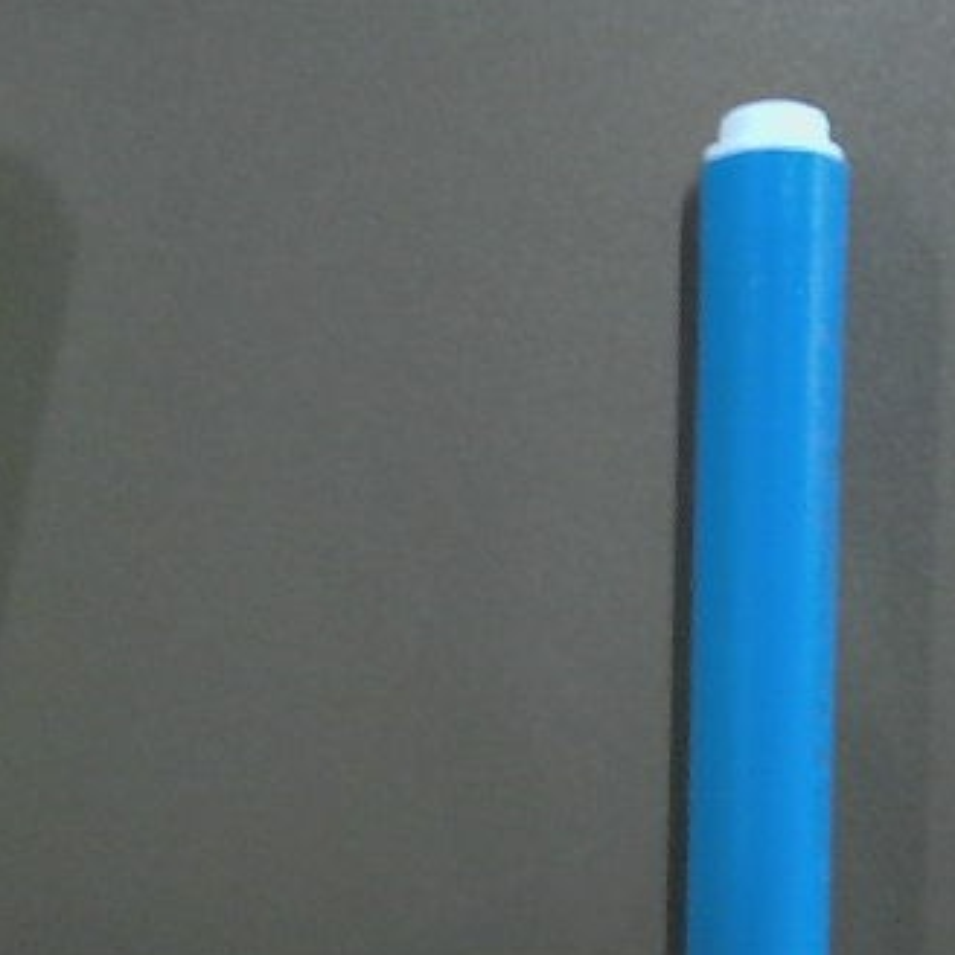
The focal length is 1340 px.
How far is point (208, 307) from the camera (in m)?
0.152
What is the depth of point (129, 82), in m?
0.153
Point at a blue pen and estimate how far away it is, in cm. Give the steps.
Location: (775, 179)
Endpoints: (694, 626), (834, 629)
Span in the image = sqrt((834 - 694)^2 + (629 - 626)^2) = 140 px
Real span ≈ 1.5 cm
Distance from the camera = focal length * real span / span in the image = 1340 * 1.5 / 140 = 14.4 cm
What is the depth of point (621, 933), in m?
0.151
